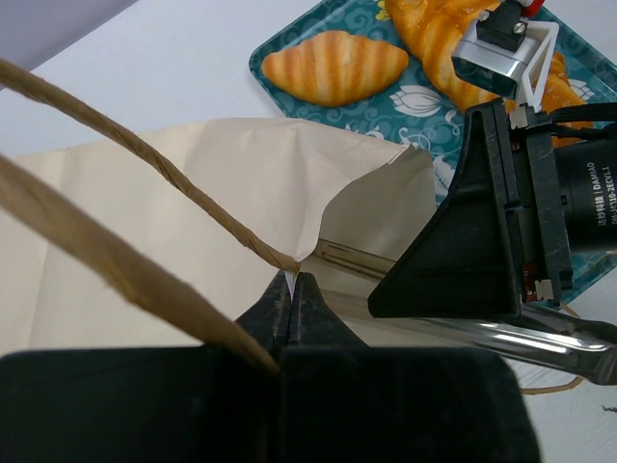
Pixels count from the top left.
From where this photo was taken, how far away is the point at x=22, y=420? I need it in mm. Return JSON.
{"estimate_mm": 31}
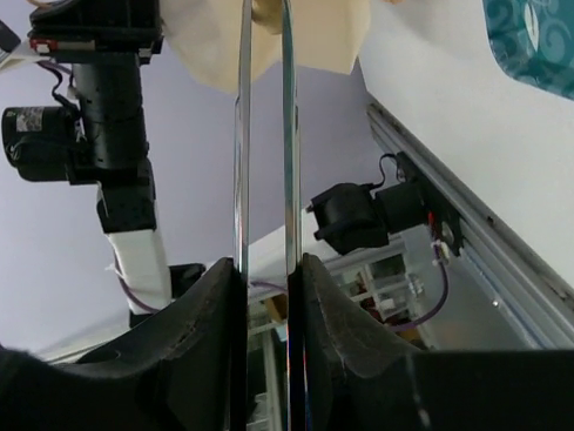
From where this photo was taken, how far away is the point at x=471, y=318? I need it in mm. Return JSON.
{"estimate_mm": 628}
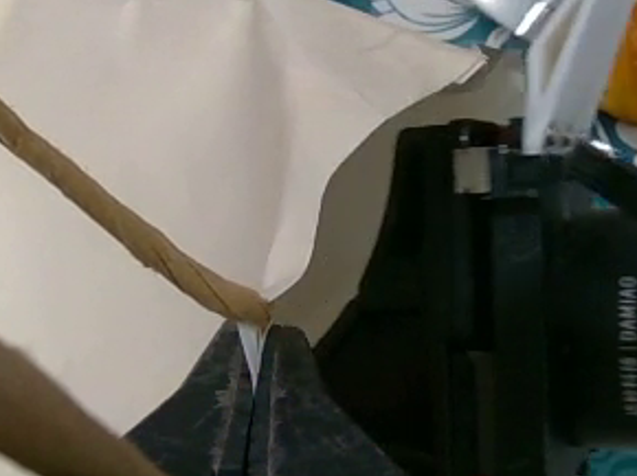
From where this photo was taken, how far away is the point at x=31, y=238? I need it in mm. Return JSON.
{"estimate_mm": 336}
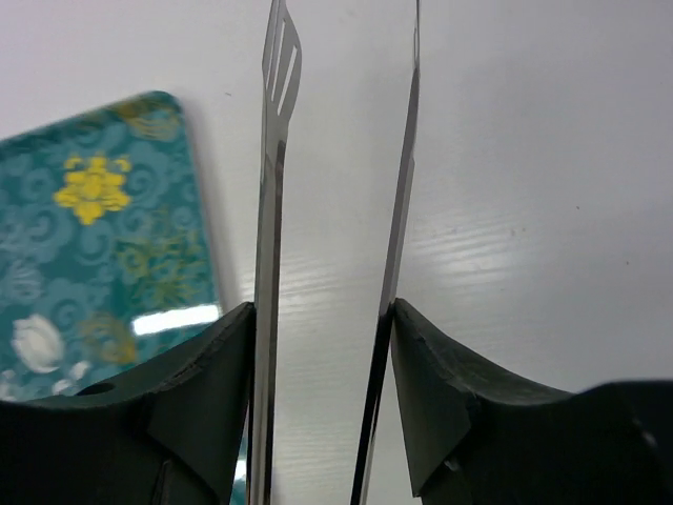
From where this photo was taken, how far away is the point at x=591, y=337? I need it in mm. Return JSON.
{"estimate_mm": 240}
